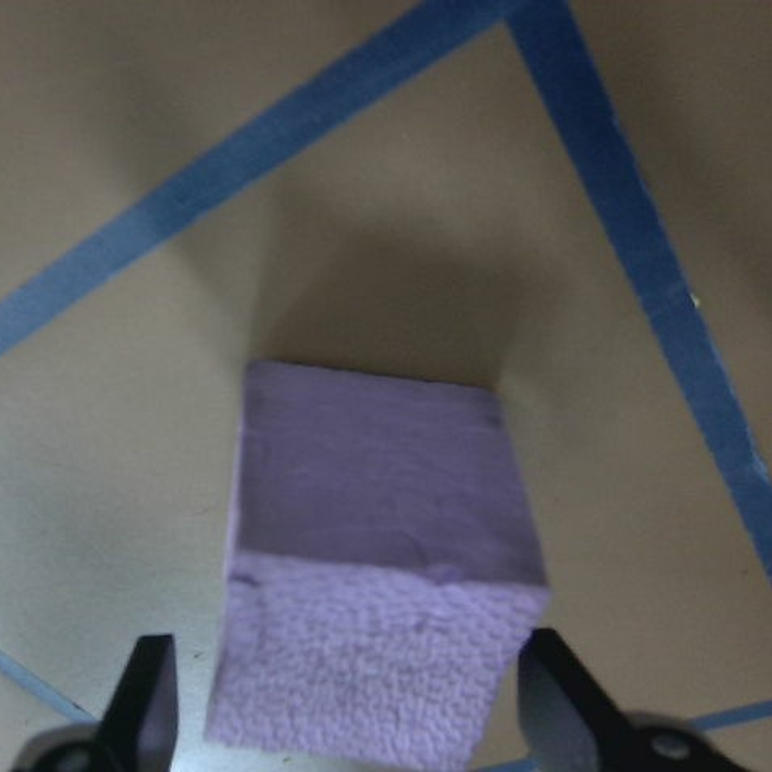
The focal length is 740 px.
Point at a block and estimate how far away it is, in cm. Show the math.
Location: (372, 562)
Edge pixels: (233, 553), (547, 588)
Size in the image = √((547 - 233)² + (588 - 553)²) = 316 px
Real size ≈ 5.5 cm
Depth = focal length × real size / size in the image = 740 × 5.5 / 316 = 12.9 cm
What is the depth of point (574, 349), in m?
0.166
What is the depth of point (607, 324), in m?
0.162
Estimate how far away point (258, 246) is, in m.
0.157
